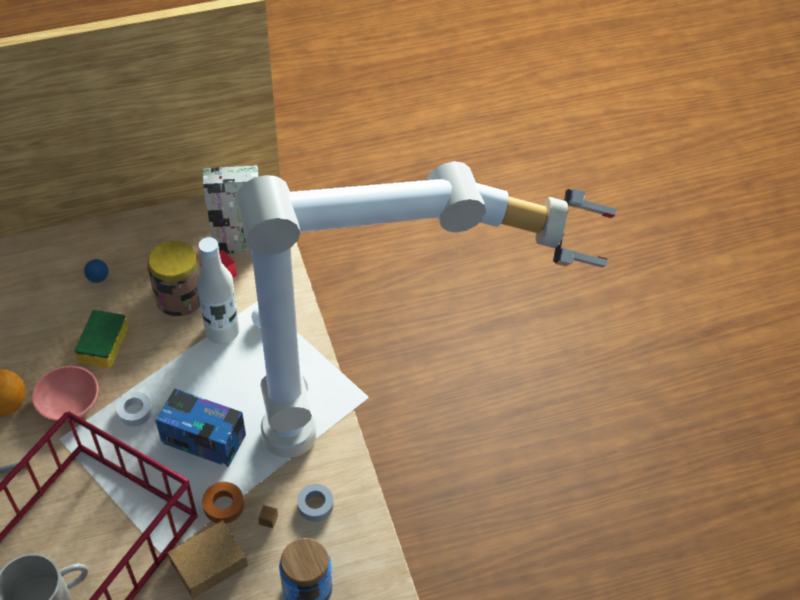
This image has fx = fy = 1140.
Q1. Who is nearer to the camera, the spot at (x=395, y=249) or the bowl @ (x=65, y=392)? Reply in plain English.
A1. Out of the spot at (x=395, y=249) and the bowl @ (x=65, y=392), closest to the camera is the bowl @ (x=65, y=392).

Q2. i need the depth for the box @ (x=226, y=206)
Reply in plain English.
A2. The box @ (x=226, y=206) is at a depth of 2.01 m.

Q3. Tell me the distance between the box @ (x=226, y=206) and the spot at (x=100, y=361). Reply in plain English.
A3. Going straight from the box @ (x=226, y=206) to the spot at (x=100, y=361) covers 0.34 m.

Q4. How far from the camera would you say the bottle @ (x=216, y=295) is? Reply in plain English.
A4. From the viewpoint of this photo, the bottle @ (x=216, y=295) is 1.88 m away.

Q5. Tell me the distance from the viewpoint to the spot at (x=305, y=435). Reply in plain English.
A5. The scene depth at the spot at (x=305, y=435) is 1.84 m.

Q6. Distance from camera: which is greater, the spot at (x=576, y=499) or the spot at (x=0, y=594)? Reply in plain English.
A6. Comparing the spot at (x=576, y=499) with the spot at (x=0, y=594), the object at greater depth is the spot at (x=576, y=499).

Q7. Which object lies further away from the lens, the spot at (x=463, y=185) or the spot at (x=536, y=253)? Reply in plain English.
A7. Comparing the spot at (x=463, y=185) with the spot at (x=536, y=253), the object at greater depth is the spot at (x=536, y=253).

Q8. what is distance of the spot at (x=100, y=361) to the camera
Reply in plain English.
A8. The scene depth at the spot at (x=100, y=361) is 1.93 m.

